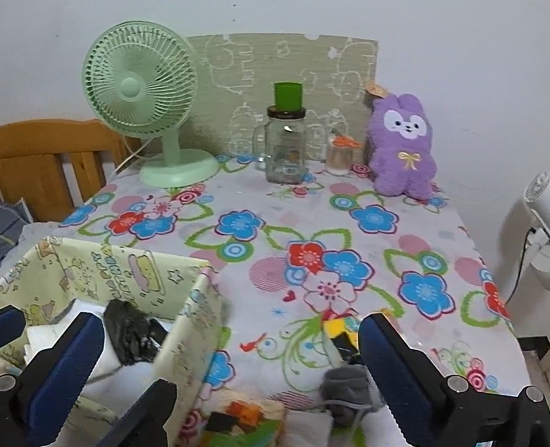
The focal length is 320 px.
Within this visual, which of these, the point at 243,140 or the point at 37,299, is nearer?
the point at 37,299

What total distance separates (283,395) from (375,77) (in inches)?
24.28

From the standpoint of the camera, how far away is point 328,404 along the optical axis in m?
0.226

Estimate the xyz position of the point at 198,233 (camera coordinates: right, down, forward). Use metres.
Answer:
(-0.113, 0.015, 0.463)

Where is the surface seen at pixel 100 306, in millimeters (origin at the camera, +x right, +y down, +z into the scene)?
(-194, 94, 308)

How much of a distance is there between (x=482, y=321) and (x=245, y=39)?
0.659 m

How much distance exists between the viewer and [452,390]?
0.222 feet

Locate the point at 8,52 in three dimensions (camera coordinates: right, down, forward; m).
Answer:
(-0.786, -0.543, 0.600)

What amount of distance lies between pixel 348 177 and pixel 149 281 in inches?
18.75

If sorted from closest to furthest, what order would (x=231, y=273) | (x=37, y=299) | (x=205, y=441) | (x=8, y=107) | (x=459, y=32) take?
(x=205, y=441), (x=37, y=299), (x=231, y=273), (x=459, y=32), (x=8, y=107)

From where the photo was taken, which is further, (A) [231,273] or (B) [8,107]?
(B) [8,107]

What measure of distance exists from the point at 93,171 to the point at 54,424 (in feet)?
2.840

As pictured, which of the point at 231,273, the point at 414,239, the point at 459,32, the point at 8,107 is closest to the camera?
the point at 231,273

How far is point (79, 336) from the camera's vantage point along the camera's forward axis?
0.083 metres

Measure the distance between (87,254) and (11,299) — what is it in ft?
0.313

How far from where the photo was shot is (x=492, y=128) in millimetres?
607

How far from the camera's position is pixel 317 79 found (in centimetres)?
62.5

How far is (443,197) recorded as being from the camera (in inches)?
23.08

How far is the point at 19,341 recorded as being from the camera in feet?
0.726

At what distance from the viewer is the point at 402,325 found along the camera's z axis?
1.054 ft

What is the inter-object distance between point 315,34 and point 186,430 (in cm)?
68.8

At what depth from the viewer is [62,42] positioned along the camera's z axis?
0.596 m

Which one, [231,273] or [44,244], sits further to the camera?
[231,273]
